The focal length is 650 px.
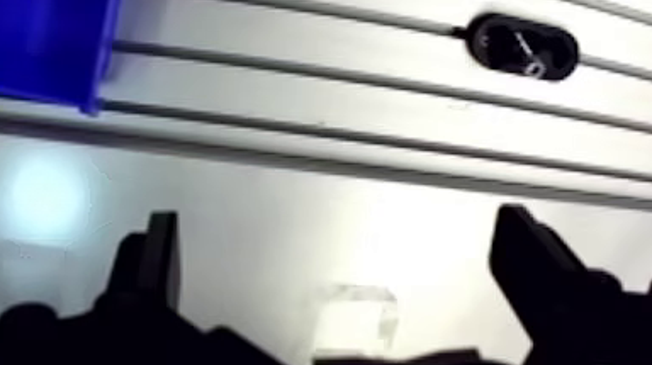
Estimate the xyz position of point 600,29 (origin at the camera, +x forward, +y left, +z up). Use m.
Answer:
(0.523, -0.243, 0.128)

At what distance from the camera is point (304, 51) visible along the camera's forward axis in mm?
497

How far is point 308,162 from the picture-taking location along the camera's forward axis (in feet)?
1.766

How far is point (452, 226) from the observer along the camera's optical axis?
1.906 feet

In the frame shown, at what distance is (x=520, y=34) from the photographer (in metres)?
0.501

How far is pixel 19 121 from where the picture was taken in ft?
1.599

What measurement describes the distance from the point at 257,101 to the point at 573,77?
0.907 ft

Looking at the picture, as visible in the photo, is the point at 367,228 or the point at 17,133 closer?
the point at 17,133

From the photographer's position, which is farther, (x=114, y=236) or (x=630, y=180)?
(x=630, y=180)

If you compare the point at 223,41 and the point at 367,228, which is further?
the point at 367,228

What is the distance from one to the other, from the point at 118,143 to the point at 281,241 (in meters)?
0.162

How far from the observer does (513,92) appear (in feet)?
1.767

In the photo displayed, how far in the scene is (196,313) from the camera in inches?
23.08

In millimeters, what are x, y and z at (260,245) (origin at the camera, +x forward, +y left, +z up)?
(560, 56, -54)

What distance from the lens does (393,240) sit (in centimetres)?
57.7

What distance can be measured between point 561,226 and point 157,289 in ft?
1.774

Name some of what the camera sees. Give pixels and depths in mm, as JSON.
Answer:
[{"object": "black oval fixture", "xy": [523, 46], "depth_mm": 492}, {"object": "blue bin", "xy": [26, 78], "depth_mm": 446}]

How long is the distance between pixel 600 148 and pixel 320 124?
27.1 cm
